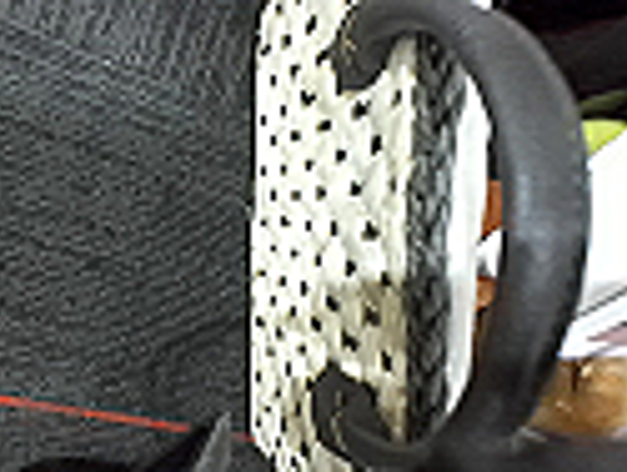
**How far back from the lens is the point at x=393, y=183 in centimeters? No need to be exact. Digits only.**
14

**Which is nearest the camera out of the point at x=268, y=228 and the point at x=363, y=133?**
point at x=363, y=133

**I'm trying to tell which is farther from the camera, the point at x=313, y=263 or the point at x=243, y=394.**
point at x=243, y=394

